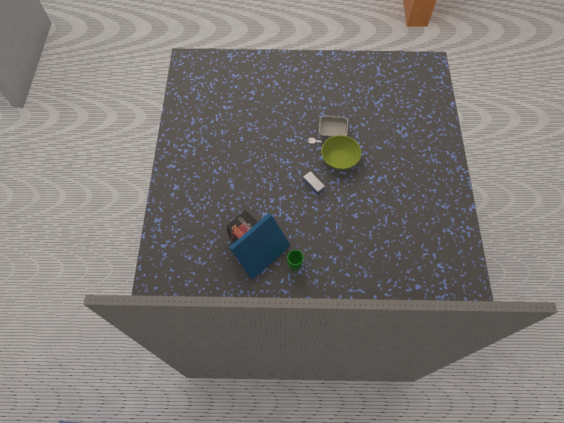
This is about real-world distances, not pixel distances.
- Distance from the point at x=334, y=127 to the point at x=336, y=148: 0.079 m
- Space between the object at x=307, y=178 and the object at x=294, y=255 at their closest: 0.191 m
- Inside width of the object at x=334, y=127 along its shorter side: 0.067 m
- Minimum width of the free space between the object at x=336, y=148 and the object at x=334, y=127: 0.008 m
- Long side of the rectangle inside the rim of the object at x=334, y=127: 0.079 m
